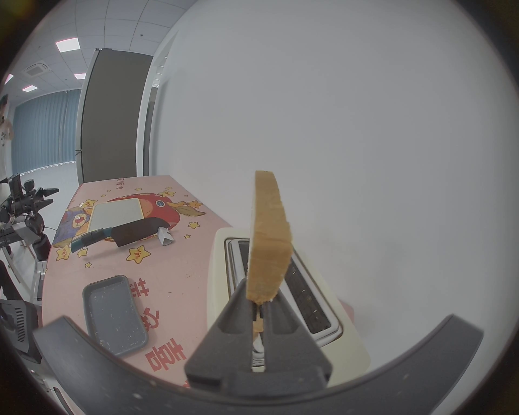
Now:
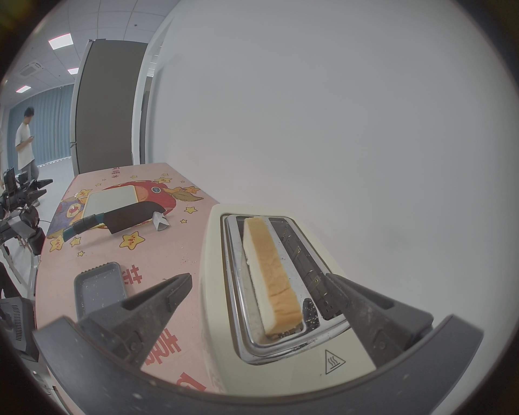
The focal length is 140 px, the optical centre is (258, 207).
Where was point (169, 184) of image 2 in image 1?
[173, 197]
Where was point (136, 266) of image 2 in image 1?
[143, 279]
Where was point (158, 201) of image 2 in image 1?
[163, 216]
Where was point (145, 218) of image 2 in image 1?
[151, 233]
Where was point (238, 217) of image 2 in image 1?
[240, 241]
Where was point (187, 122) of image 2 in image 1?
[191, 138]
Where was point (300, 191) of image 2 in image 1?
[298, 211]
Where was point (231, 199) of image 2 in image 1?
[233, 215]
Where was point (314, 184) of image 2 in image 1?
[311, 205]
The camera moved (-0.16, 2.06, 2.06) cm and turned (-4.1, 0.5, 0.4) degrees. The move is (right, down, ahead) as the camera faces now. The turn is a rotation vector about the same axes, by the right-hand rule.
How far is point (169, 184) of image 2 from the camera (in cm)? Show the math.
Same point in image 1: (173, 197)
Lens distortion: too large to triangulate
Depth ≈ 54.1 cm
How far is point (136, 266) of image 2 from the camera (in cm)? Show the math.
Same point in image 1: (143, 279)
Lens distortion: too large to triangulate
Depth ≈ 20.3 cm
